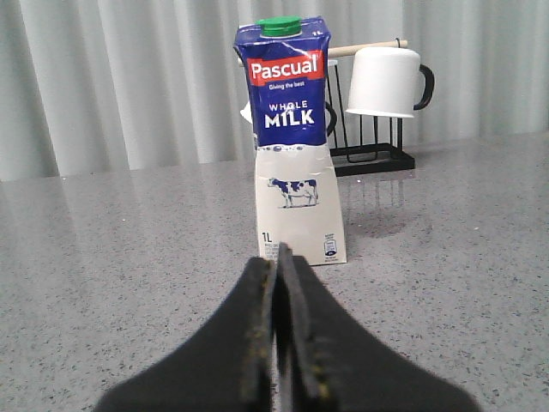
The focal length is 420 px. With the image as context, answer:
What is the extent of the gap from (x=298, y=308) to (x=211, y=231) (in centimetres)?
38.4

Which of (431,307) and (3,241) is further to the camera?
(3,241)

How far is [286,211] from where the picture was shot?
0.339 m

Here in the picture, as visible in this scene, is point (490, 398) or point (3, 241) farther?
point (3, 241)

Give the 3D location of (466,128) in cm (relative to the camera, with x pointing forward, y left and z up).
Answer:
(79.1, -35.7, 10.9)

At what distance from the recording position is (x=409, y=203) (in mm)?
485

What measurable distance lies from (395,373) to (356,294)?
259 millimetres

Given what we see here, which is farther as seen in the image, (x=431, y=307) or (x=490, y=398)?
(x=431, y=307)

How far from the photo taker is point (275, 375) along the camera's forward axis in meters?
0.218

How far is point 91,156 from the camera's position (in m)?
0.799

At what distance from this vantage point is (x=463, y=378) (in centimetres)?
22.8

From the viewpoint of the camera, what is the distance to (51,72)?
0.738 meters

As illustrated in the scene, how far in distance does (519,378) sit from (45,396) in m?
0.262

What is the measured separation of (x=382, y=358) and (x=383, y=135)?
2.512 ft

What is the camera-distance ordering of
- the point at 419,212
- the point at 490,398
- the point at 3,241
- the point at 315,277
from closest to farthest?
the point at 315,277 → the point at 490,398 → the point at 419,212 → the point at 3,241

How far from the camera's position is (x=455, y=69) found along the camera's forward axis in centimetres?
76.2

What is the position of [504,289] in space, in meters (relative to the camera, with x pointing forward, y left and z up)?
(0.303, -0.164, -0.073)

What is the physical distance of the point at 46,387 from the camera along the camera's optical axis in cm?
25.2

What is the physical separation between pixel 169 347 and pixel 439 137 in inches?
26.78

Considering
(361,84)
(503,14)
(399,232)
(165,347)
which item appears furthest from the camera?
(503,14)

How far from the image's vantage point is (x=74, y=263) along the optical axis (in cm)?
41.9

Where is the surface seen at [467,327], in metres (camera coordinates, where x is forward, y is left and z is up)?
(0.267, -0.121, -0.088)
